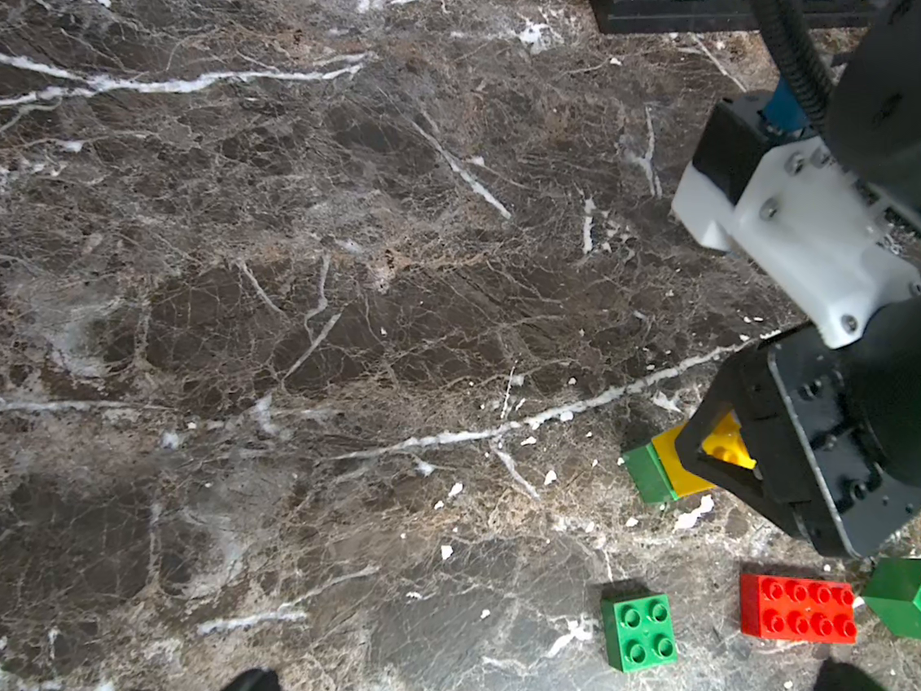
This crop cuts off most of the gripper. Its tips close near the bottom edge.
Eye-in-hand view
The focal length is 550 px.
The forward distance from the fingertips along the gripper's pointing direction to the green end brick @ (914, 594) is 168 millimetres.
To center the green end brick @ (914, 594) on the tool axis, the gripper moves 218 millimetres right and 160 millimetres down.
